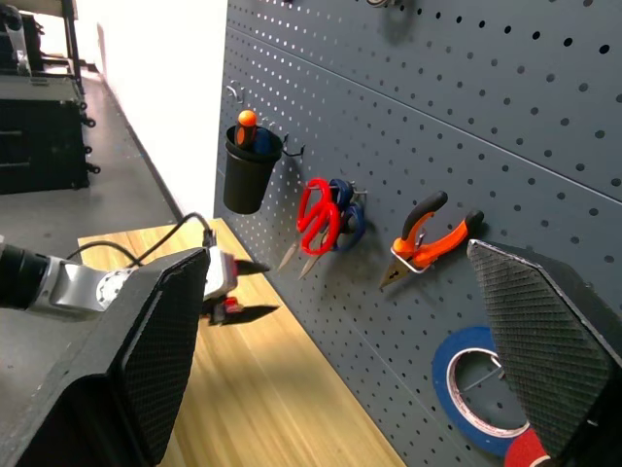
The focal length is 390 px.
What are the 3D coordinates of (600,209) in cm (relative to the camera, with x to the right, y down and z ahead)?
(19.7, -1.5, 25.5)

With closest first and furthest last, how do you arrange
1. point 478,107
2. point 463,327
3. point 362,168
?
point 478,107, point 463,327, point 362,168

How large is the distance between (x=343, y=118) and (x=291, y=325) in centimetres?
35.2

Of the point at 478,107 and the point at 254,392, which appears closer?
the point at 478,107

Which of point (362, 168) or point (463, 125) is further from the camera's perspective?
point (362, 168)

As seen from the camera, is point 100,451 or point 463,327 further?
point 463,327

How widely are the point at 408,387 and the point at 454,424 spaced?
0.213 ft

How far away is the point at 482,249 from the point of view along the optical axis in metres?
0.099

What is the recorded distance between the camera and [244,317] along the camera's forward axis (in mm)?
477

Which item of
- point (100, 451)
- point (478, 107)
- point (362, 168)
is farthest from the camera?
point (362, 168)

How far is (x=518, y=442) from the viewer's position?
11.78 inches

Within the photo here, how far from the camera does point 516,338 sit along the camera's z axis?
0.277 ft

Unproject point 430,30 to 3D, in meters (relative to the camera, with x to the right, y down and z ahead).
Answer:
(0.110, -0.180, 0.340)

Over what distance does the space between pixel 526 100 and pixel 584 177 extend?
0.070 m

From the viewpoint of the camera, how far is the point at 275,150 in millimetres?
543

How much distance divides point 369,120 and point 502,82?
0.151 m

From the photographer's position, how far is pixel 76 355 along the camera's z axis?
0.200 ft

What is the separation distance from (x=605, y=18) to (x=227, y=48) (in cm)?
60.8

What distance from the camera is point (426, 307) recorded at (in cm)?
39.9

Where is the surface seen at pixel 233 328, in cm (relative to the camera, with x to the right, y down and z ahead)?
(-11.7, 15.6, 61.4)

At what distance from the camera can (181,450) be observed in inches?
17.63

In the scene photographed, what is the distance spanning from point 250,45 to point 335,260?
38.4 centimetres

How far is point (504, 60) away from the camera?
0.957 ft
